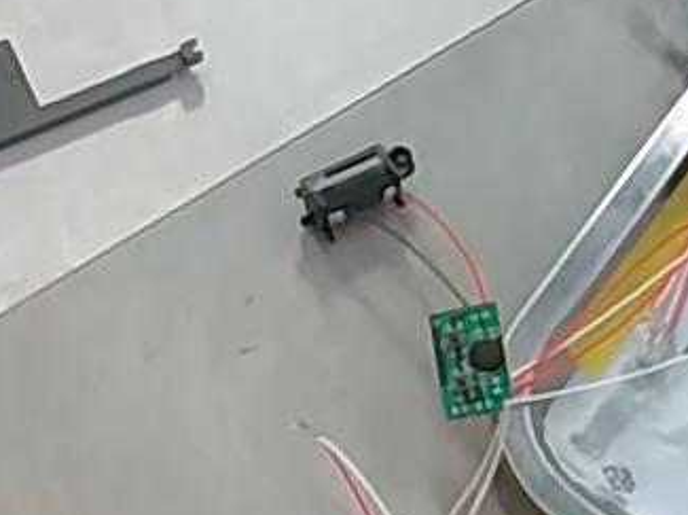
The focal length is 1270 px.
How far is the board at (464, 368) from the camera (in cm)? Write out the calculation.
Edge pixels: (461, 305), (479, 416)
Actual size ≈ 2.9 cm
Size in the image = √((479 - 461)² + (416 - 305)²) = 112 px
Distance = focal length · actual size / size in the image = 1270 · 2.9 / 112 = 32.9 cm
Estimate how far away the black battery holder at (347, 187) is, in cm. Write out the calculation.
Edge pixels: (299, 219), (415, 163)
Actual size ≈ 3.7 cm
Size in the image = √((415 - 299)² + (219 - 163)²) = 129 px
Distance = focal length · actual size / size in the image = 1270 · 3.7 / 129 = 36.4 cm
